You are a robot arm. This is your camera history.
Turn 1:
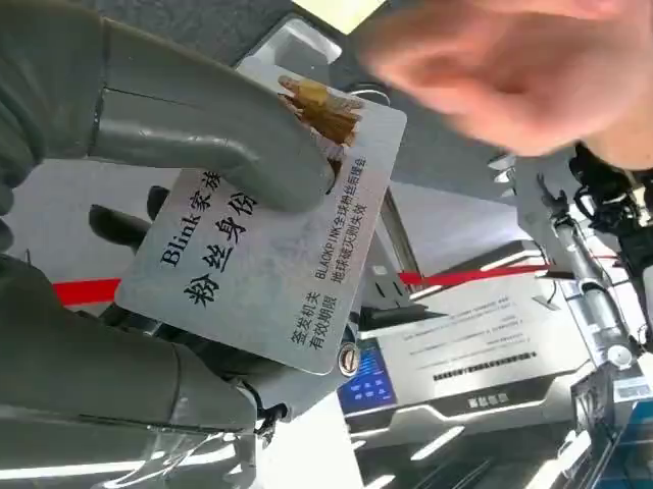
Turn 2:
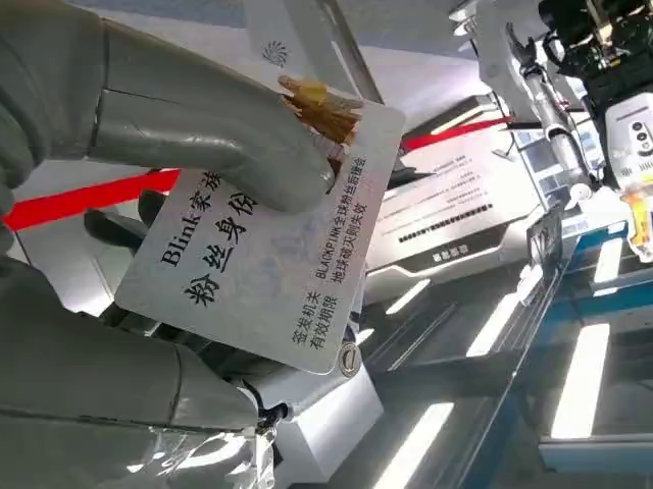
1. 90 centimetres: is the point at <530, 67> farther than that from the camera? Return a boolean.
true
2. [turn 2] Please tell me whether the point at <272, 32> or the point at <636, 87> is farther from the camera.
That would be the point at <636, 87>.
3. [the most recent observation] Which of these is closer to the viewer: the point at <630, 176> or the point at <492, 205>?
The point at <630, 176> sits closer.
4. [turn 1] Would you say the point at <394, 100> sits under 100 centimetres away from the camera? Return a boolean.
false
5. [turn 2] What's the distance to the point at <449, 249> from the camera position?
It's about 872 centimetres away.
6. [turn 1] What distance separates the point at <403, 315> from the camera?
Depth: 122 centimetres.
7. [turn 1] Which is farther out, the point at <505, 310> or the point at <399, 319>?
The point at <505, 310> is deeper.
